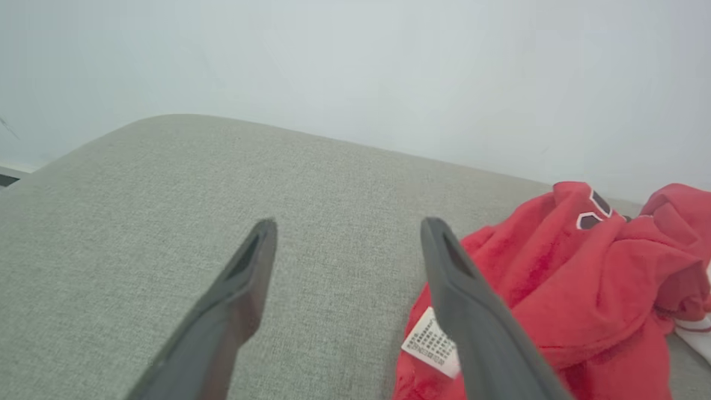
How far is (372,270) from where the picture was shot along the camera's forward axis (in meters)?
0.26

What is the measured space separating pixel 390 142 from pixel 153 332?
0.51 meters

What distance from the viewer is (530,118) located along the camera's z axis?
608 mm

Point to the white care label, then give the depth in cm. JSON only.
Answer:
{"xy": [431, 341], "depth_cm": 18.6}

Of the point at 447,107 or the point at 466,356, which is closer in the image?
the point at 466,356

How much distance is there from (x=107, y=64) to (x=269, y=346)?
662 millimetres

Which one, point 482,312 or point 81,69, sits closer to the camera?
point 482,312

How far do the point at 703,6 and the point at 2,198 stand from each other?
2.852 ft

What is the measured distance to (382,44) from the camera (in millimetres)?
580

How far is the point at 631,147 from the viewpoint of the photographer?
2.009 feet

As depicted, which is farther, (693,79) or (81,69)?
(81,69)

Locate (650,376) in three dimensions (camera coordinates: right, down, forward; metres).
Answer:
(0.147, 0.087, 0.174)

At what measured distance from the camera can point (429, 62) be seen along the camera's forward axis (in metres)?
0.58

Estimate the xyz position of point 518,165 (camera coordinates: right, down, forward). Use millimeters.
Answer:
(284, -60, 644)

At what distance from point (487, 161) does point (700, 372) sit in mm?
452

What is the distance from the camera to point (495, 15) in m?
0.55

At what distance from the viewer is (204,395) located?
62 millimetres

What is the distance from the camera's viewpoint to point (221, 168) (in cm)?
35.4
